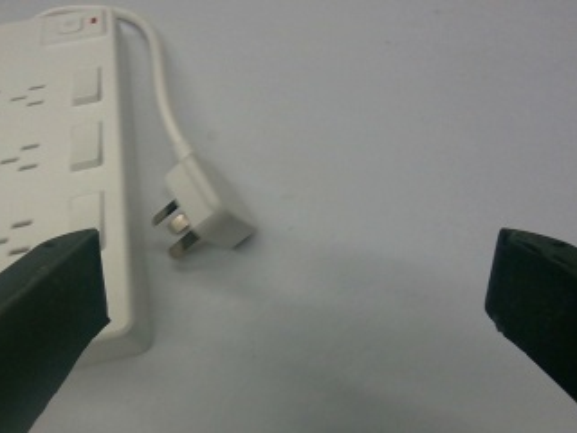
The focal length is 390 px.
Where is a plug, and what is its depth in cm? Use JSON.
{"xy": [211, 221], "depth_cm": 15.0}
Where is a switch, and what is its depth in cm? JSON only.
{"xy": [87, 130], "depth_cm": 18.7}
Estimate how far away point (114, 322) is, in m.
0.14
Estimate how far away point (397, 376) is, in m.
0.15
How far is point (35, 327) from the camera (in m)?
0.07
